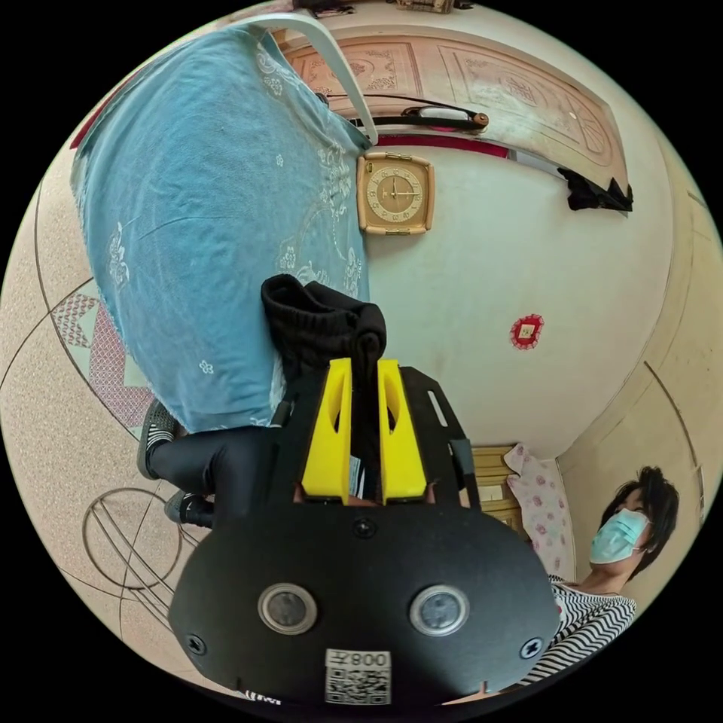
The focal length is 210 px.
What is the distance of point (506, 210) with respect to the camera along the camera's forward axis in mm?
624

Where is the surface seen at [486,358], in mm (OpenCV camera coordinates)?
(695, -46, 1107)

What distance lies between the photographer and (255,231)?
0.613ft

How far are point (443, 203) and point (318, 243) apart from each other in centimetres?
65.3

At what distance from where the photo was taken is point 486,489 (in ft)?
4.442

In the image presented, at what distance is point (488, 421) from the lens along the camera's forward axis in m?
1.431

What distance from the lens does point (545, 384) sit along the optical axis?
3.705 ft

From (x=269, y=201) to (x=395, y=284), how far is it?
80.1cm

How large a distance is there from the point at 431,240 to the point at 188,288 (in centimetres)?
90.4

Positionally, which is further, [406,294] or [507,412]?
[507,412]

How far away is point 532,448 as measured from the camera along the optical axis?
1.569 m

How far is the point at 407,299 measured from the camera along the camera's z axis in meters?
0.976

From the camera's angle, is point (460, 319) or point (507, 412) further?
point (507, 412)

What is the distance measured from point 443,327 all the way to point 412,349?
207 mm

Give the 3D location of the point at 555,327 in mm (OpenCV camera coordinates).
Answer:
(1064, -218, 894)

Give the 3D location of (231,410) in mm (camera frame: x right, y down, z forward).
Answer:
(-168, 55, 231)

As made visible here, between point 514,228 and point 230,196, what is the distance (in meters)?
1.026

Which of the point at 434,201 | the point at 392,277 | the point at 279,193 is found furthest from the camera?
the point at 392,277

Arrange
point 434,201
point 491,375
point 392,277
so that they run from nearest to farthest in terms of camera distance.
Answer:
point 434,201 < point 392,277 < point 491,375

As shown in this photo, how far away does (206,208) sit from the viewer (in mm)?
118

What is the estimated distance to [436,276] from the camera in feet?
2.892

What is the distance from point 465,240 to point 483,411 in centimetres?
113.8
